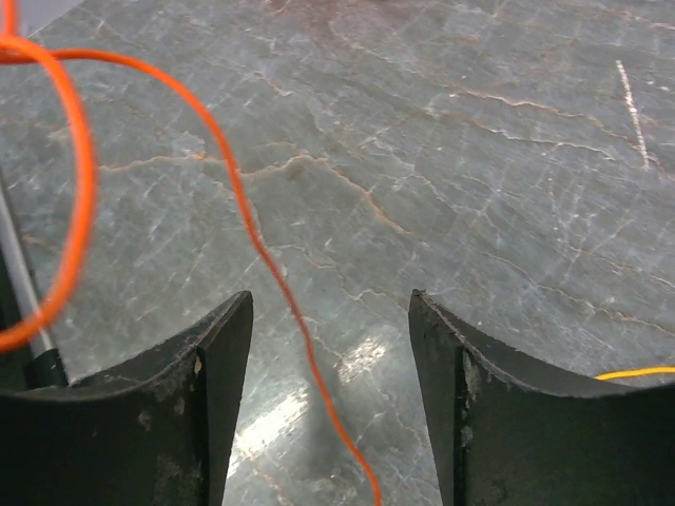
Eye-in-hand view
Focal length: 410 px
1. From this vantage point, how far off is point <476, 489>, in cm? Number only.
9
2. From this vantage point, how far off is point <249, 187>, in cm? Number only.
23
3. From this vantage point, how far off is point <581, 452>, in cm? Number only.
5
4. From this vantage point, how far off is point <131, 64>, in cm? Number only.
30
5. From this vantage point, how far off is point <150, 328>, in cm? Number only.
21
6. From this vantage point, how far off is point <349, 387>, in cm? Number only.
18
